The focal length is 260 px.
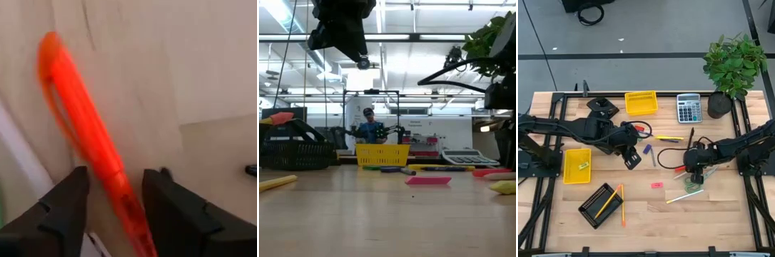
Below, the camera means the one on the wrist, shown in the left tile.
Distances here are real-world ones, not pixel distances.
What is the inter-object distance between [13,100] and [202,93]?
0.258 ft

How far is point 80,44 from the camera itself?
111 millimetres

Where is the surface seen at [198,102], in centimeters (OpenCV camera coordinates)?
(2.8, -1.1, 11.5)

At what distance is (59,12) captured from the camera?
11.1 centimetres

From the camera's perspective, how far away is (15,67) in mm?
106

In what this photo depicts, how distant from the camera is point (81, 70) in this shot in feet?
0.36

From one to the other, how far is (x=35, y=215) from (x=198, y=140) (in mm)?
74

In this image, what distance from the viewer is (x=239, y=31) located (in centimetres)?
12.1

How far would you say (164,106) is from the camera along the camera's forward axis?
113 millimetres

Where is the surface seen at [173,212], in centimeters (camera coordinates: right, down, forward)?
(1.3, 2.5, 8.0)

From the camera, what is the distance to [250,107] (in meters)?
0.12

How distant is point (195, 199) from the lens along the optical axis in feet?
0.26

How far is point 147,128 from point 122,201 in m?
0.03

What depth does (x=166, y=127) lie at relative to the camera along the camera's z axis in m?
0.11

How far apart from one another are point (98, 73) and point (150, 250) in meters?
0.07

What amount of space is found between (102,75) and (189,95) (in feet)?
0.12

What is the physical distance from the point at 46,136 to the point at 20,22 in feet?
0.17

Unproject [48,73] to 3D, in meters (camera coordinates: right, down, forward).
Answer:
(-0.032, -0.022, 0.103)
